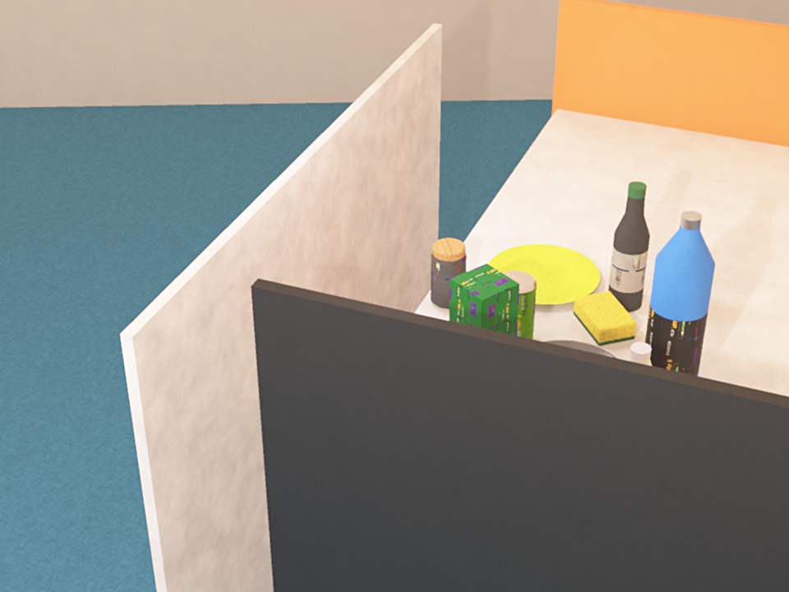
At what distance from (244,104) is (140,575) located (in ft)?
8.224

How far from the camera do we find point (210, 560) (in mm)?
2372

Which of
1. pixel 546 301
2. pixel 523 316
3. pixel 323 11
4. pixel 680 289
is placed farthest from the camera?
pixel 323 11

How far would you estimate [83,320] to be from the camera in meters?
3.836

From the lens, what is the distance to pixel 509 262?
7.798ft

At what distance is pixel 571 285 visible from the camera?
2322 mm

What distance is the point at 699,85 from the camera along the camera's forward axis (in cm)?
278.4

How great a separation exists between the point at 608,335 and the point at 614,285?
0.114m

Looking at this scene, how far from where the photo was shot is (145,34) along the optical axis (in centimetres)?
490.9

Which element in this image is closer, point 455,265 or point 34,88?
point 455,265

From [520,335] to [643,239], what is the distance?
266mm

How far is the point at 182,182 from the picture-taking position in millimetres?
4544

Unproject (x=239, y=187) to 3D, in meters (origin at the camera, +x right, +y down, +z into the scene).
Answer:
(-0.532, -0.374, 4.513)

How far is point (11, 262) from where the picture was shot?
4.104m

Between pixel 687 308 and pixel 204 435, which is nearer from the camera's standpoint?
pixel 687 308

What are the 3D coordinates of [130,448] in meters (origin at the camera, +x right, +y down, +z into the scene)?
(-0.674, 0.389, 3.349)

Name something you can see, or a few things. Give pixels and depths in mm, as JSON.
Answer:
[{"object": "bottle", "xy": [680, 298], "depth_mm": 1940}]

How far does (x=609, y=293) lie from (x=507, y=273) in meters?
0.218
